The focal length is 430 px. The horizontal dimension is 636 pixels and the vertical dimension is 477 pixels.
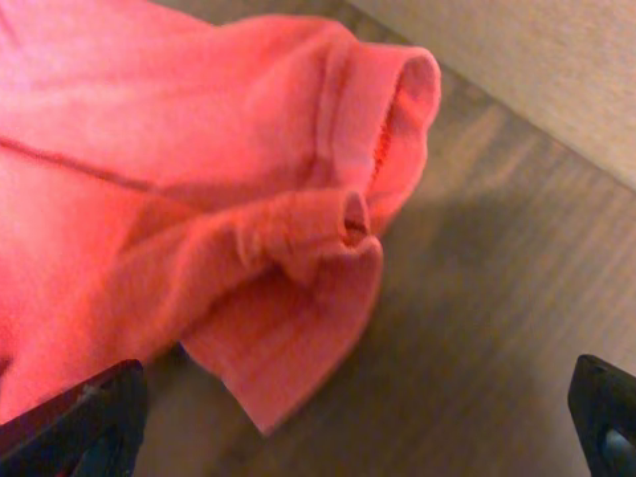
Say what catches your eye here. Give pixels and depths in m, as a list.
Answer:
- T-shirt [162, 227]: 0.131 m

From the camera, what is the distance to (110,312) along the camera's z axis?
0.390 ft

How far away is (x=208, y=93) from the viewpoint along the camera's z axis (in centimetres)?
14.5

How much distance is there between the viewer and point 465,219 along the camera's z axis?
0.408ft

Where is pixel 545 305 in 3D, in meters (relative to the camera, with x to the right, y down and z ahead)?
(0.063, 0.019, 0.113)

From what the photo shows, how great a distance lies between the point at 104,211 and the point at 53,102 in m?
0.050

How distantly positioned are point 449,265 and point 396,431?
0.047 metres

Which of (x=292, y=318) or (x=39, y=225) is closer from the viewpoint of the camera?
(x=292, y=318)

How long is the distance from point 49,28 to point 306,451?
17.3 centimetres

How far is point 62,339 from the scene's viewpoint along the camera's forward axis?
11.8 centimetres

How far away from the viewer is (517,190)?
0.409ft

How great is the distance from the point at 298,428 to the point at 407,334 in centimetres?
3.8

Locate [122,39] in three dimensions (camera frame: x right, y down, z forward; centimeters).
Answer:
(-6.9, -7.1, 15.9)

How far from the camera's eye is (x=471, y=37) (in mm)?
129

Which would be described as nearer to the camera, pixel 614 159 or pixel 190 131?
pixel 614 159

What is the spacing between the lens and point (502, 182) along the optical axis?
12.6 centimetres

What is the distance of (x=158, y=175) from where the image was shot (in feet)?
0.455
